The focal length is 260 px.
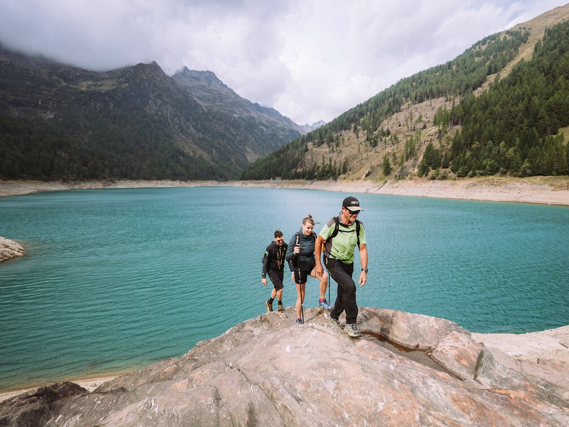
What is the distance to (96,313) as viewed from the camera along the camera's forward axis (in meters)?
12.2

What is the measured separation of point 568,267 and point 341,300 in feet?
65.9

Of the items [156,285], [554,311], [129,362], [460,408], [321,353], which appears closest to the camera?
[460,408]

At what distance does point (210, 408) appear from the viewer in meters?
3.25

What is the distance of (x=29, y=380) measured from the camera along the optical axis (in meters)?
8.24

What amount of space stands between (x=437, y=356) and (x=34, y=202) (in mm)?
83378

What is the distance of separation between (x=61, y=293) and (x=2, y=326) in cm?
313

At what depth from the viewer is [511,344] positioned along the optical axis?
7.43m

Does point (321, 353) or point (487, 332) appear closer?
point (321, 353)

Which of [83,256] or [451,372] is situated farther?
[83,256]

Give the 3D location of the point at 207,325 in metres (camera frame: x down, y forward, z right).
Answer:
(4.60, 10.97, -3.09)

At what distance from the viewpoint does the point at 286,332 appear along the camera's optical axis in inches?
213

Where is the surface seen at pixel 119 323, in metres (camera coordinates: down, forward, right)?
(4.56, 11.36, -6.78)

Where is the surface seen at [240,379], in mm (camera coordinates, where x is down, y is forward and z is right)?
(2397, 3813, -613)

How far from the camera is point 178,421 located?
3.07 metres

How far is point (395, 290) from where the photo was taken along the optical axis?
44.7 ft

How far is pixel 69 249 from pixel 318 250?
25.5m

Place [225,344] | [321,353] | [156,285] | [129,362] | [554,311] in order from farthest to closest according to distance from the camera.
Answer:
1. [156,285]
2. [554,311]
3. [129,362]
4. [225,344]
5. [321,353]

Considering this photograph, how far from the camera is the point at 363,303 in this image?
40.8ft

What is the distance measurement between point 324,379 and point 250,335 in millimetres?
3824

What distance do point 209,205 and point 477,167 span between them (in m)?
69.3

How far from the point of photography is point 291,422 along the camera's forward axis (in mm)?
3149

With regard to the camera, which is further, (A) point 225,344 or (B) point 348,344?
(A) point 225,344
